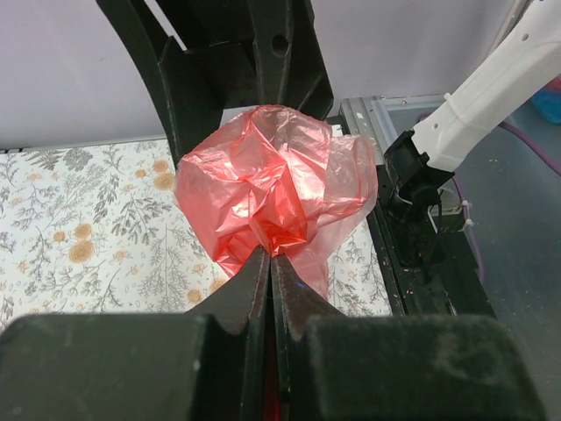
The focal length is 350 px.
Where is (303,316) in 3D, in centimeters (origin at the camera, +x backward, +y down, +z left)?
(-7.7, 2.3, -0.7)

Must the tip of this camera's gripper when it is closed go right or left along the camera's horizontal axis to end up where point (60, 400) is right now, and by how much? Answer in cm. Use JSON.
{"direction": "left", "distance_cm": 1.7}

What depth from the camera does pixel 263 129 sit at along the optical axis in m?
0.140

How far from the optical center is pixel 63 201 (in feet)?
2.011

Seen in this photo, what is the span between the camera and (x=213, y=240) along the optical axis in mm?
146

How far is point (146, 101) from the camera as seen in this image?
66.8 cm

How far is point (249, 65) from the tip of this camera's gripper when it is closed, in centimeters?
12.5

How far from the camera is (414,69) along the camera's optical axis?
68.9 cm

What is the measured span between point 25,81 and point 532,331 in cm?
90.2

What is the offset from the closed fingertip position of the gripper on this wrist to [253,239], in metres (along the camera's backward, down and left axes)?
(0.009, -0.008, 0.007)

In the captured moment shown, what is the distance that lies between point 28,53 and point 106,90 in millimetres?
127

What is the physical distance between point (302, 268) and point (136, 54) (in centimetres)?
15.0

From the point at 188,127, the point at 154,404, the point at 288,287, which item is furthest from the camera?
the point at 188,127

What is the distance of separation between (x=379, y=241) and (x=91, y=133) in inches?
24.13

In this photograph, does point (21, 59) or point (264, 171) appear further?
point (21, 59)

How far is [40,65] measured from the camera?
59.1 cm

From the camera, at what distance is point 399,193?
0.486 meters

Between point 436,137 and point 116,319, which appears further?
point 436,137

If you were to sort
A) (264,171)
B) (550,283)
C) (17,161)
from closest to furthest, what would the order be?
1. (264,171)
2. (550,283)
3. (17,161)

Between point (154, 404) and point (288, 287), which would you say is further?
point (288, 287)

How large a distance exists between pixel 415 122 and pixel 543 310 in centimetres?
39.9

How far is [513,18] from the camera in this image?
60.6 centimetres

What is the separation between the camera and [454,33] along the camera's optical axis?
0.632 m

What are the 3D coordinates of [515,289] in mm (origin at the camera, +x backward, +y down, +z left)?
(-493, 110, -351)

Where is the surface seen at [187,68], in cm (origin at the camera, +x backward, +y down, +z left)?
(-21.0, -8.9, 5.3)

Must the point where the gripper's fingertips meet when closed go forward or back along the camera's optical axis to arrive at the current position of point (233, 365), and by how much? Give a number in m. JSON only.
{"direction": "back", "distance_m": 0.102}
